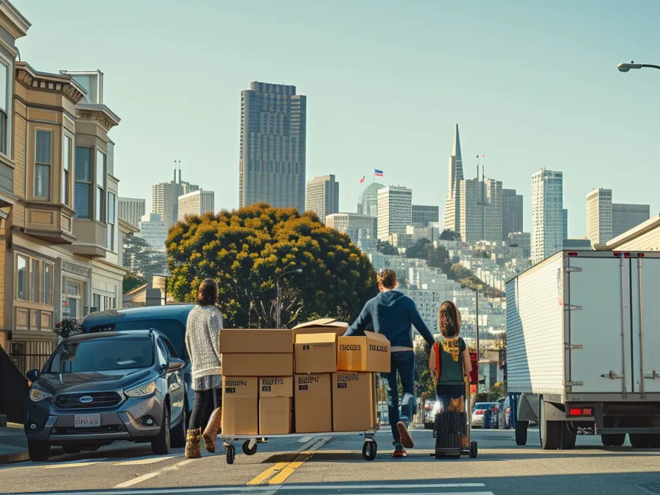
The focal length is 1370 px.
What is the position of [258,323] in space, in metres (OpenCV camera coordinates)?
(-3.33, 3.50, 63.87)

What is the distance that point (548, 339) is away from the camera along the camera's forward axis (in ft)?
57.8

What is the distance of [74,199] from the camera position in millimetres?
38072

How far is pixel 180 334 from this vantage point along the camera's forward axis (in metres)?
25.2

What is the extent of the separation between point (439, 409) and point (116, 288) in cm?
3542

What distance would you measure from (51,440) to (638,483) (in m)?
8.67

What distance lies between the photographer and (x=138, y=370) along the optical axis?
17985 millimetres

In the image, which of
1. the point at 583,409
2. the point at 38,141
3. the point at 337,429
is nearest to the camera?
the point at 337,429

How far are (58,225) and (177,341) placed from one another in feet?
33.4

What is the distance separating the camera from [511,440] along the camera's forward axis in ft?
72.2

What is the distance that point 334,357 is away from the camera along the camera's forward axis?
14022 mm

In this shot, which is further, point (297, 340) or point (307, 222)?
point (307, 222)

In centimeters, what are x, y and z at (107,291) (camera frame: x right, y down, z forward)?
(-759, 150, 4722)

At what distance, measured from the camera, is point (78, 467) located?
48.7ft

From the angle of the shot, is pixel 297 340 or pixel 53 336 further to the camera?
pixel 53 336

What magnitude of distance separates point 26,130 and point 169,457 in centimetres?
1936

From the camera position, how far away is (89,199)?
38.4 m

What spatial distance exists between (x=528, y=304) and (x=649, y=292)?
2.64 m

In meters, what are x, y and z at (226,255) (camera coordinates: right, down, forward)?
(-4.77, 0.36, 63.57)

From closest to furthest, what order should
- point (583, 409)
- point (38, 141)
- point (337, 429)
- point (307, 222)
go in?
point (337, 429) → point (583, 409) → point (38, 141) → point (307, 222)

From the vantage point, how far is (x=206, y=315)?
572 inches

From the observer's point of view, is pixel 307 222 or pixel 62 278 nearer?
pixel 62 278

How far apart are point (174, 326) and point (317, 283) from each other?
128 ft
